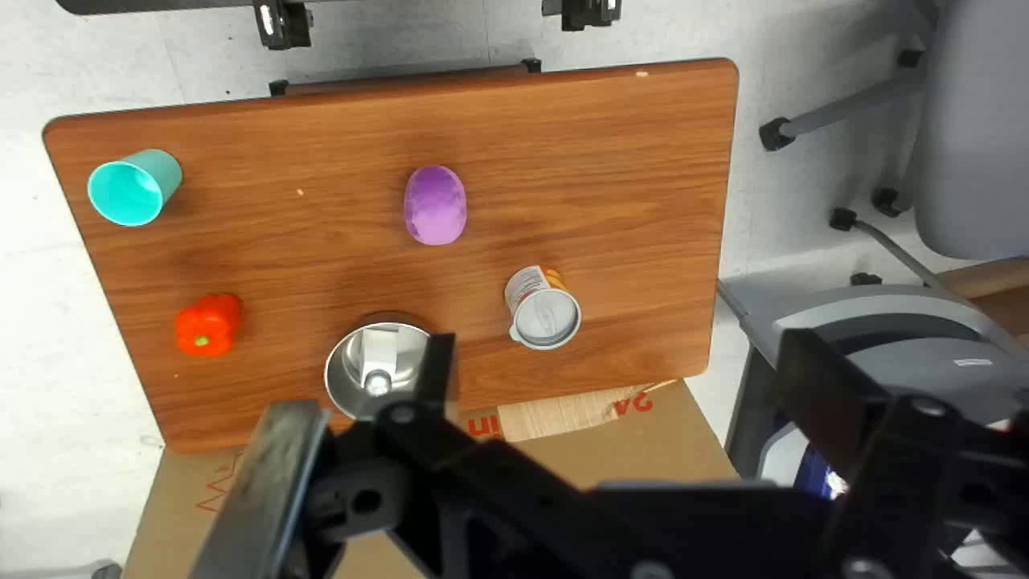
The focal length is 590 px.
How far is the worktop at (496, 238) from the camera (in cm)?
55.5
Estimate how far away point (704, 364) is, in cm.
68.2
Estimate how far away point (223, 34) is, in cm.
106.7
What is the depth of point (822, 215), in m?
1.47
